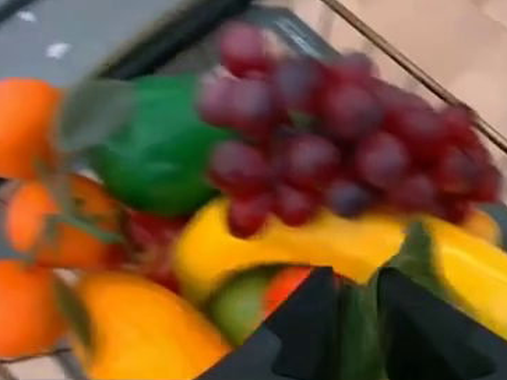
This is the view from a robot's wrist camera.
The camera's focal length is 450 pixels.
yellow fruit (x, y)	(324,239)
